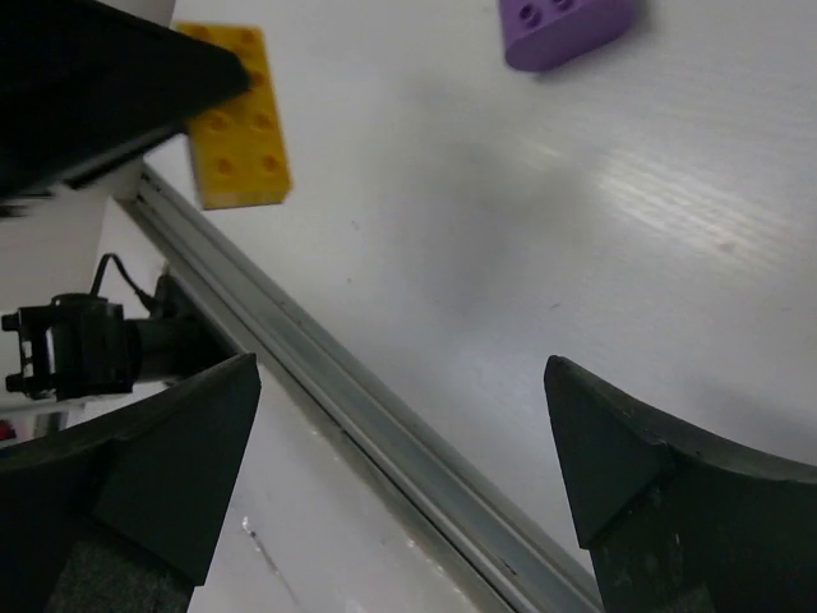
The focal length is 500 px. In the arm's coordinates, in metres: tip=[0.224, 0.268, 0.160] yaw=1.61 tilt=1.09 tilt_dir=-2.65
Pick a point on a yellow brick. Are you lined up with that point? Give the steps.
Yellow brick: at (236, 139)
Where the gripper would land if it went straight down: (586, 351)
Offset right in the image ≈ -0.059 m
Offset up in the image ≈ 0.077 m
Image right, in the arm's axes = (cos(yaw), sin(yaw)) = (cos(1.61), sin(1.61)) = (-0.039, 0.999)
Image up, in the arm's axes = (-sin(yaw), cos(yaw)) = (-0.999, -0.039)
Move = offset right × image right + offset up × image up = -0.059 × (-0.039, 0.999) + 0.077 × (-0.999, -0.039) = (-0.075, -0.062) m
New position = tip + move = (0.224, 0.268) + (-0.075, -0.062) = (0.149, 0.206) m
Distance to move = √((-0.075)² + (-0.062)²) = 0.097 m
Lined up (within 0.02 m)? 0.097 ≥ 0.02, so no
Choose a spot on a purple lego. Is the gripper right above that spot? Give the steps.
Purple lego: at (545, 32)
Where the gripper would land if it went straight down: (586, 351)
Offset right in the image ≈ 0.001 m
Offset up in the image ≈ 0.149 m
Image right, in the arm's axes = (cos(yaw), sin(yaw)) = (cos(1.61), sin(1.61)) = (-0.039, 0.999)
Image up, in the arm's axes = (-sin(yaw), cos(yaw)) = (-0.999, -0.039)
Move = offset right × image right + offset up × image up = 0.001 × (-0.039, 0.999) + 0.149 × (-0.999, -0.039) = (-0.149, -0.005) m
New position = tip + move = (0.224, 0.268) + (-0.149, -0.005) = (0.075, 0.263) m
Distance to move = √((-0.149)² + (-0.005)²) = 0.149 m
Lined up (within 0.02 m)? 0.149 ≥ 0.02, so no
